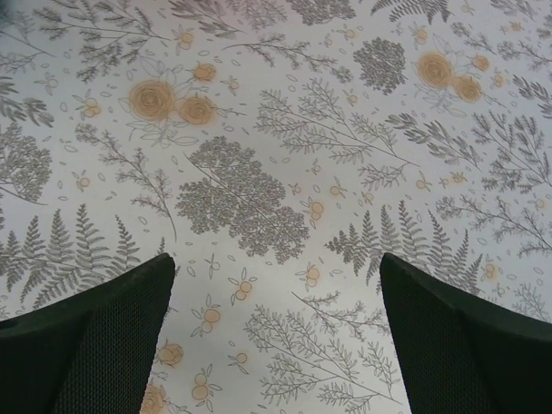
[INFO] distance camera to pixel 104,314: 0.090 m
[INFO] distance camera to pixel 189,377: 0.285 m
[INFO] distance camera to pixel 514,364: 0.063 m
